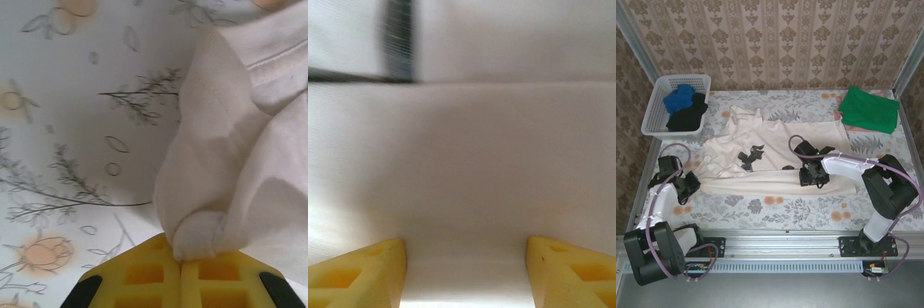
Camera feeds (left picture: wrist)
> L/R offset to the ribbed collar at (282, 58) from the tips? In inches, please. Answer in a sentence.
Compared with the fingertips, the ribbed collar at (282, 58) sits off to the side by 2.0 in right.
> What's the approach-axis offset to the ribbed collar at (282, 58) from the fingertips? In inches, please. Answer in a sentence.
Projected onto the approach axis, the distance from the fingertips to the ribbed collar at (282, 58) comes to 2.5 in.
